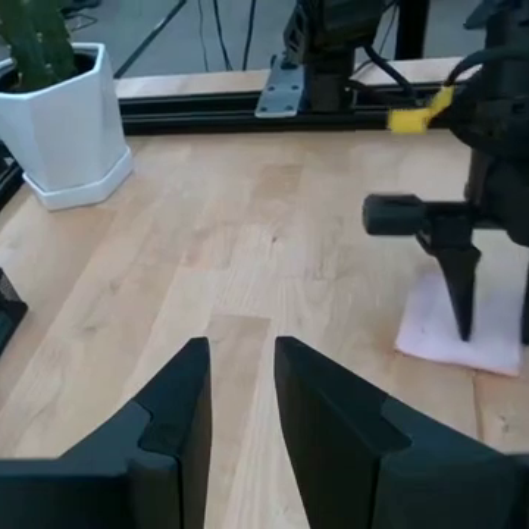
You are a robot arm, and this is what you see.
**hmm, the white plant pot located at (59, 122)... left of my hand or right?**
Left, as far as I can tell.

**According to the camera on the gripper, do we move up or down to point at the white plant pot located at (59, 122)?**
It's up.

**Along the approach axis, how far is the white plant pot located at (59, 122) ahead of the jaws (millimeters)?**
Looks like 391 millimetres.

